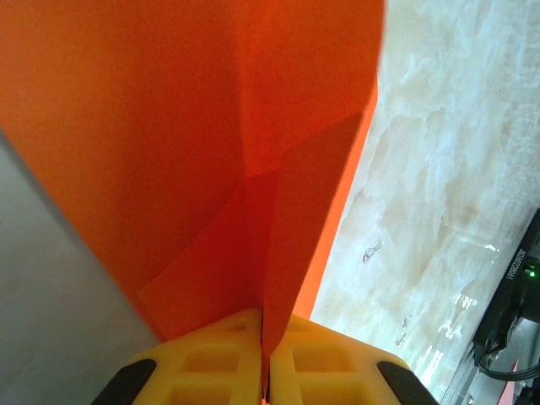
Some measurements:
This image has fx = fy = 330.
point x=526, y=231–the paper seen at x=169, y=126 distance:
43.6 centimetres
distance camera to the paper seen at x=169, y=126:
6.9 centimetres
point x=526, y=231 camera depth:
36.8 centimetres
